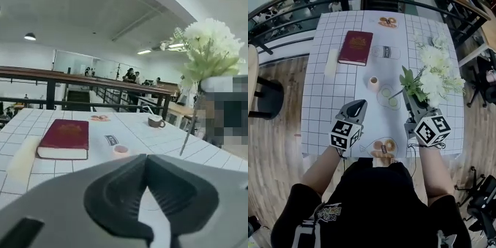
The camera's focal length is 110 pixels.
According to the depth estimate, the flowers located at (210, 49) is 132 millimeters from the camera.
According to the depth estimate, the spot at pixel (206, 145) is 525 millimeters from the camera.
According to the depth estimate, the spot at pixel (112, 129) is 611 millimeters from the camera.
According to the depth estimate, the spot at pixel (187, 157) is 426 millimeters from the camera.
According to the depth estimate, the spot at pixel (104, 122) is 681 millimeters from the camera.
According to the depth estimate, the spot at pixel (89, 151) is 414 millimeters from the camera.
